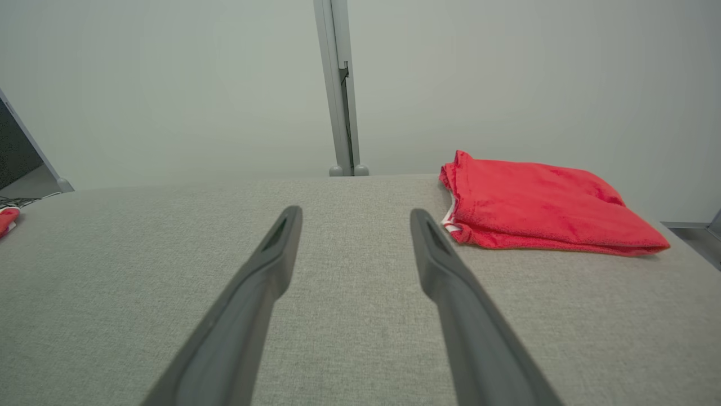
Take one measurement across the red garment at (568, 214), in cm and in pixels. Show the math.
Actual size ≈ 20.0 cm
Opposite edges: (453, 196), (653, 228)
Size in the image = √((653 - 453)² + (228 - 196)²) = 203 px
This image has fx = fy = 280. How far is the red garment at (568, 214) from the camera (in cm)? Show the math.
Distance from the camera = focal length × actual size / size in the image = 280 × 20.0 / 203 = 27.6 cm
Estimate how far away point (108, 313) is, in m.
0.249
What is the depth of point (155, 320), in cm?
23.9
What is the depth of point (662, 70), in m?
0.523
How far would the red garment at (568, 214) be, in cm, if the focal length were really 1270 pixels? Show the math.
Distance from the camera = focal length × actual size / size in the image = 1270 × 20.0 / 203 = 125.1 cm
